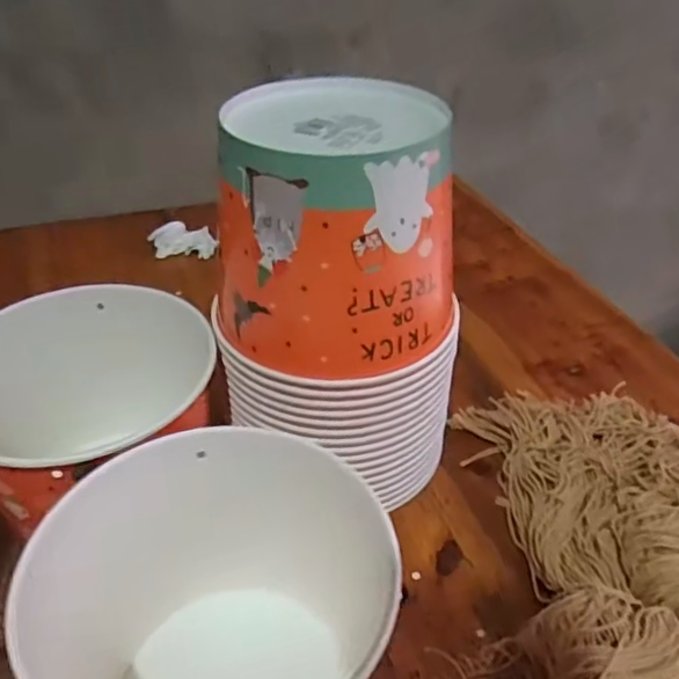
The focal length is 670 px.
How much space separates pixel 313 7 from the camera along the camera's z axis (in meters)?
0.775

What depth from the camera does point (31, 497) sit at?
36.2 centimetres

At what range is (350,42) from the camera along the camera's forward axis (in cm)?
80.6

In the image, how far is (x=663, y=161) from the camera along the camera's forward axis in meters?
1.092

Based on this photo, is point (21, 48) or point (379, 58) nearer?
point (21, 48)

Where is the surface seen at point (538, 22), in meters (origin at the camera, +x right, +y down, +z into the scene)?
(0.273, -0.435, 0.917)

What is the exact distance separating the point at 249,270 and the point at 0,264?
1.552ft

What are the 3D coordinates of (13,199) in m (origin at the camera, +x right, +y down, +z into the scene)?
(-0.396, -0.170, 0.812)

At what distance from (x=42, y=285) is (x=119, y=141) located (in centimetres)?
19.6

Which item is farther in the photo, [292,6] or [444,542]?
[292,6]

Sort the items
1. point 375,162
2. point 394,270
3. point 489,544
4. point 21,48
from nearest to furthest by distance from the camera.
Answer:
point 375,162, point 394,270, point 489,544, point 21,48

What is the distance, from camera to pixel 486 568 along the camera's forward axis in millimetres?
442

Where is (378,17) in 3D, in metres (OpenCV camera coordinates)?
(0.047, -0.388, 0.806)

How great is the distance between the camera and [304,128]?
15.18 inches

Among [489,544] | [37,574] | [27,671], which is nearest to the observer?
[27,671]

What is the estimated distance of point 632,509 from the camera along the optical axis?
395 millimetres

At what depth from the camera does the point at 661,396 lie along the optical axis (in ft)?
1.877

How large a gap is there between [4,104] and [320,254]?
1.938ft

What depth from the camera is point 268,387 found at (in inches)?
16.33

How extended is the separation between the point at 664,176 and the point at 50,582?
111.3 centimetres

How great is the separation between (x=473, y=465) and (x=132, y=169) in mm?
545

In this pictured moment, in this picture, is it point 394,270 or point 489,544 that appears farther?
point 489,544

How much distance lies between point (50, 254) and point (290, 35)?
374 mm
